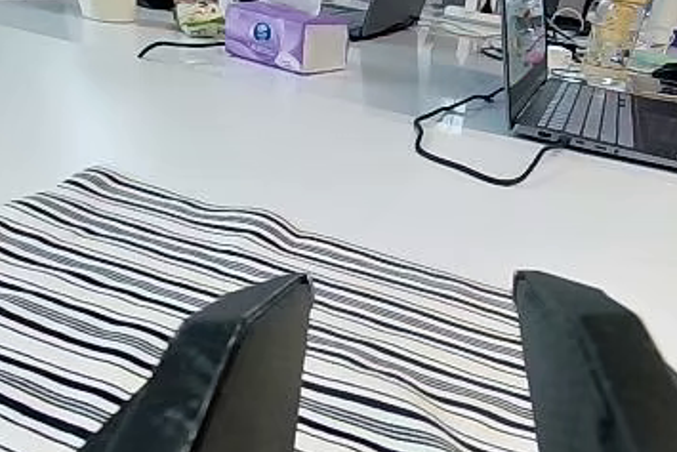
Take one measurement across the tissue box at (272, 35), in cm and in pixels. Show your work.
Actual size: about 15.3 cm
Edge pixels: (225, 25), (346, 52)
Size in pixels = sqrt((346 - 225)^2 + (52 - 25)^2) = 124 px
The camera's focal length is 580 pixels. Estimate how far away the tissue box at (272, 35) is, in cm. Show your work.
Depth = focal length * actual size / size in pixels = 580 * 15.3 / 124 = 71.6 cm
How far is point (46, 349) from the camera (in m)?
0.226
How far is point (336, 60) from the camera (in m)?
0.763
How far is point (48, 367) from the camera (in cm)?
21.8
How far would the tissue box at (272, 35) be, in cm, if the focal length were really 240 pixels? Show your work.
Depth = focal length * actual size / size in pixels = 240 * 15.3 / 124 = 29.6 cm
